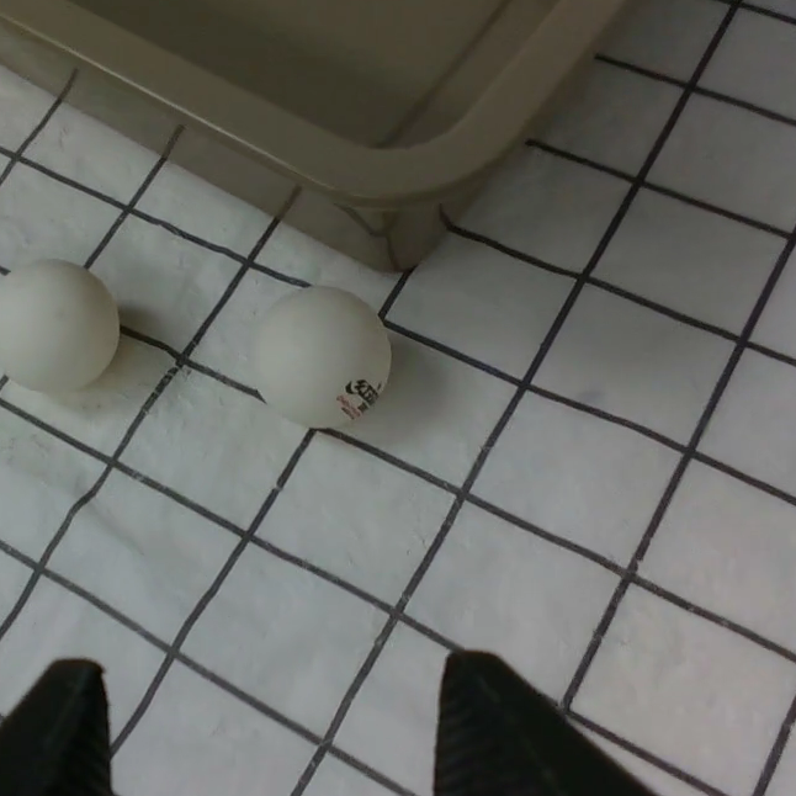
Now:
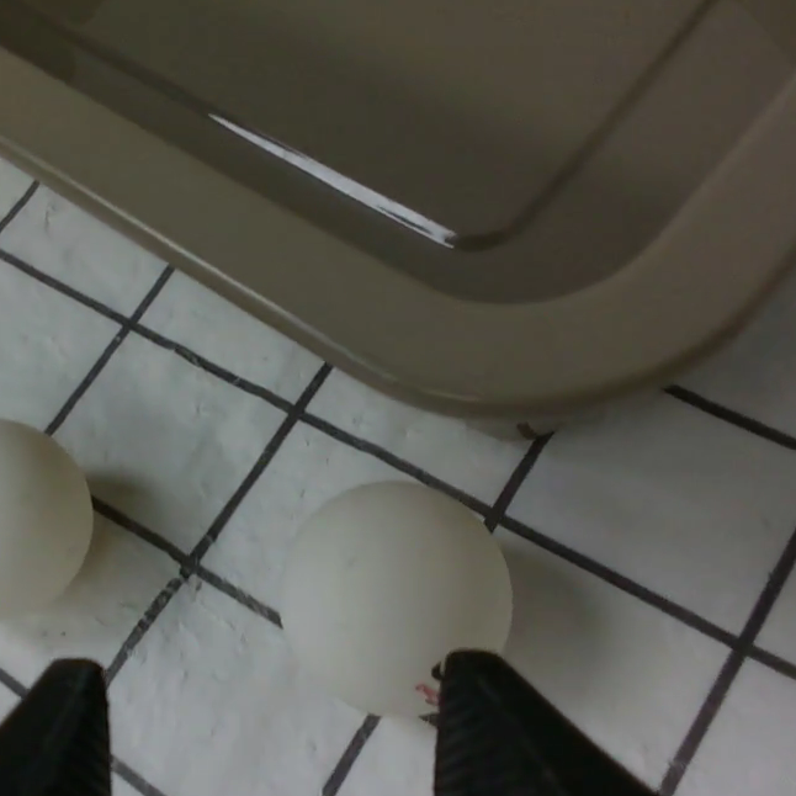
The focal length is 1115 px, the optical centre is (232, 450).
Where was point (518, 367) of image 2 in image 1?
[395, 178]
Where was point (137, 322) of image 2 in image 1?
[133, 207]
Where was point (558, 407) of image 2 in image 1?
[416, 198]
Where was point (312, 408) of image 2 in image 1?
[258, 260]
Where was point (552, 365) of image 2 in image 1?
[413, 176]
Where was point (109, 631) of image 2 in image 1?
[131, 401]
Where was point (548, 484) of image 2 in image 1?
[411, 300]
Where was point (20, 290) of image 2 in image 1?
[45, 187]
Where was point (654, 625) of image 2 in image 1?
[475, 376]
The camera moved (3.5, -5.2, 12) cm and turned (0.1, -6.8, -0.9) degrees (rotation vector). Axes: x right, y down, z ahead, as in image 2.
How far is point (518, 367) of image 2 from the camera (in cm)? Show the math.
Same point in image 1: (395, 178)
Lens distortion: small
Without the rotation = (395, 178) rotated by (-0.1, 6.8, 0.9) degrees = (538, 177)
Disparity in y = 177 − 367 = -190 px
Pixels from centre = 177 − 450 = -273 px
Depth = (focal length × move down − pixels from centre × move ahead) ÷ disparity = (1115 × (-5.2) − (-273) × 12) ÷ (-190) = (-5798 − (-3276)) ÷ (-190) = -2522 ÷ (-190) = 13.3 cm
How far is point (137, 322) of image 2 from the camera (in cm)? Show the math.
Same point in image 1: (133, 207)
Lens distortion: small
Without the rotation = (133, 207) rotated by (-0.1, 6.8, 0.9) degrees = (269, 209)
Disparity in x = 269 − 137 = 132 px
Pixels from centre = 269 − 232 = 37 px
Depth = (focal length × move right − pixels from centre × move ahead) ÷ disparity = (1115 × 3.5 − 37 × 12) ÷ 132 = (3902.5 − 444) ÷ 132 = 3458.5 ÷ 132 = 26.2 cm
